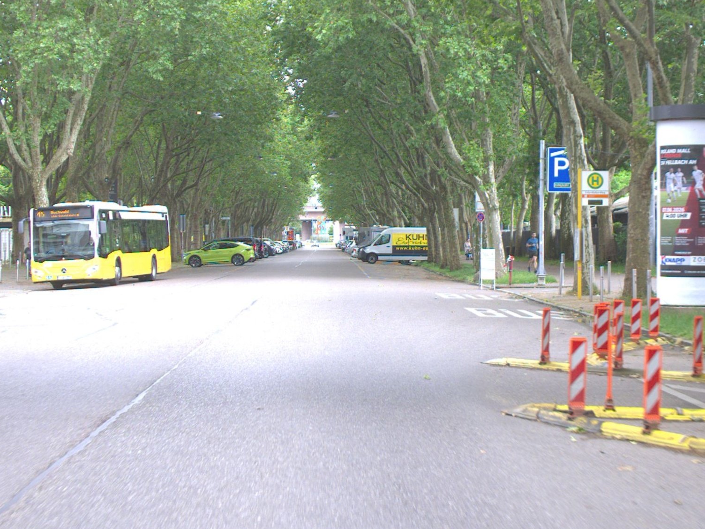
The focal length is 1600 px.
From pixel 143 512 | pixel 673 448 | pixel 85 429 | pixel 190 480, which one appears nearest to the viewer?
pixel 143 512

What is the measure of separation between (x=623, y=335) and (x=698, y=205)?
1161 centimetres

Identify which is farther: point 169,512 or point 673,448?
point 673,448

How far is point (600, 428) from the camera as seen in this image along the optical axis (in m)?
13.1

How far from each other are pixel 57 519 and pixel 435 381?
9.00 meters

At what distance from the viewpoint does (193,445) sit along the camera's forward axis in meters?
12.0

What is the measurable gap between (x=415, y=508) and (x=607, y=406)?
21.2 ft

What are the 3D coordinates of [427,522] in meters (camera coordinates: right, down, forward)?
(0.41, 1.41, 8.83)

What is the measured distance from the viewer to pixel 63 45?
196ft

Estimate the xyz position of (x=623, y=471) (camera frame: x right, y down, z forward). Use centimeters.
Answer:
(185, 140, 1094)

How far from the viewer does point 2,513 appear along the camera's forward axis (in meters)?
8.96

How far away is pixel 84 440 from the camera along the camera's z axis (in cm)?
1217

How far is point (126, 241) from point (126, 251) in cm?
34

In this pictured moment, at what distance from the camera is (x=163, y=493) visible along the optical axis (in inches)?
386

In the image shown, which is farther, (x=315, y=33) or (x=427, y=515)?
(x=315, y=33)

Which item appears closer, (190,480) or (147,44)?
(190,480)

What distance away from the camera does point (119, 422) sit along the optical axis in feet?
43.8

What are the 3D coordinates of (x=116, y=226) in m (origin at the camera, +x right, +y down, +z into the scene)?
(-8.35, -1.33, 56.52)

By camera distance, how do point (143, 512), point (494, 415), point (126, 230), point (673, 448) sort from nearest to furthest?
1. point (143, 512)
2. point (673, 448)
3. point (494, 415)
4. point (126, 230)

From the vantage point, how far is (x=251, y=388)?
53.6 ft

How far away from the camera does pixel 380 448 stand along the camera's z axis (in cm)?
1177

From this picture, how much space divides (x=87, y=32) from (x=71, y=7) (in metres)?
7.32

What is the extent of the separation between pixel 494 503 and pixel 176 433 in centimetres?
382
